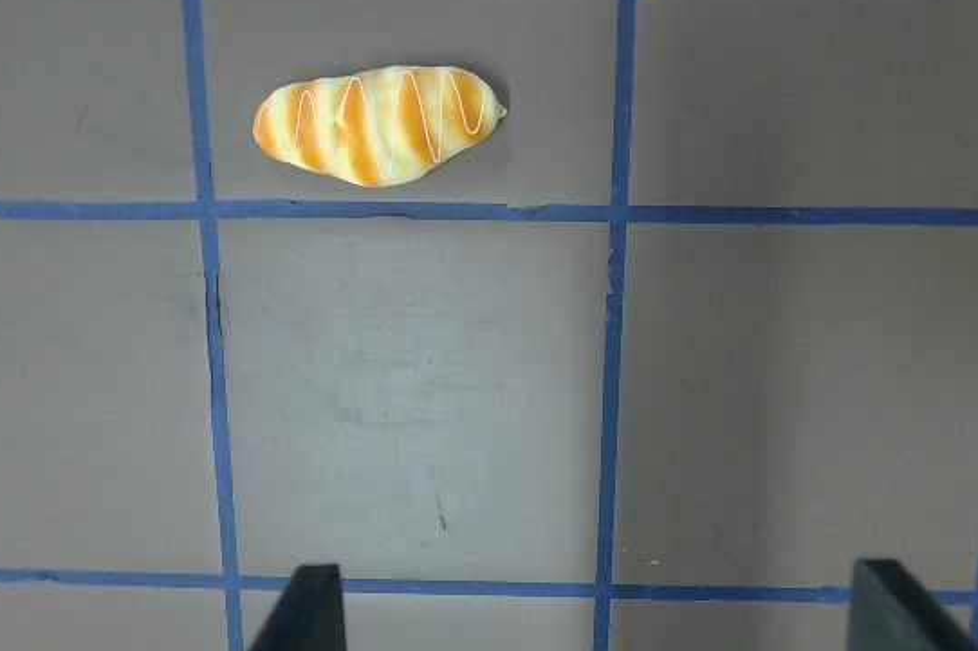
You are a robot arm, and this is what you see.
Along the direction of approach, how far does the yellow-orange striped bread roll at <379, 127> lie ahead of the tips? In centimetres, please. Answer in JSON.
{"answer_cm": 31.1}

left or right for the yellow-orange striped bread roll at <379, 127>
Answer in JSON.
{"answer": "left"}

